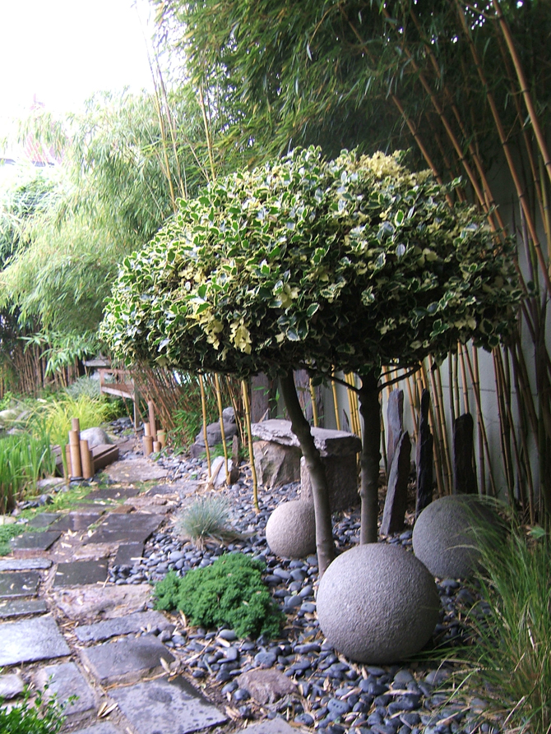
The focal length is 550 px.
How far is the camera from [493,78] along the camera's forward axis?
1.93 m

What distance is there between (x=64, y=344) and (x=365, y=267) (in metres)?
6.27

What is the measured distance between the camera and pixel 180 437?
200 inches

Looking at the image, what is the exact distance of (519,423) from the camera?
2469 mm

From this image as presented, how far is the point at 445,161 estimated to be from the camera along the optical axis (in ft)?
7.78

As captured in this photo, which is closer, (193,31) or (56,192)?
(193,31)

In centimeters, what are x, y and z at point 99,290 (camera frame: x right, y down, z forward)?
(-157, -69, 495)

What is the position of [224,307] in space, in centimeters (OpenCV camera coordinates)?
(-16, -18, 168)

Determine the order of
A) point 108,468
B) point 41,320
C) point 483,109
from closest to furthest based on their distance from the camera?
point 483,109
point 108,468
point 41,320

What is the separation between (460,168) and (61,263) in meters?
3.66

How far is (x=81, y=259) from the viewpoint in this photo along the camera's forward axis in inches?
191

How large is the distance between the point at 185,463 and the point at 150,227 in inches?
75.6

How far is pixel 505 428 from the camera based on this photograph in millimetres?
2455

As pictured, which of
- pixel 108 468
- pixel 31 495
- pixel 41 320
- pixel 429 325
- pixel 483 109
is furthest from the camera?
pixel 41 320

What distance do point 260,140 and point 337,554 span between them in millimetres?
1939

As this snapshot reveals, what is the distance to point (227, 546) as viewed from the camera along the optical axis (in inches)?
108

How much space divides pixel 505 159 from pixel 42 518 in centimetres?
319

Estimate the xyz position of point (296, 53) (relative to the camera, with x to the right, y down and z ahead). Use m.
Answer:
(0.08, -1.15, 2.03)

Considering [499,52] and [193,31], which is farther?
[193,31]

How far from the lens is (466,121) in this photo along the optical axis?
7.21ft

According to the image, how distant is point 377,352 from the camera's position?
69.2 inches

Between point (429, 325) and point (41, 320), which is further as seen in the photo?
point (41, 320)

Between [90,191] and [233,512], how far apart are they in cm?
271
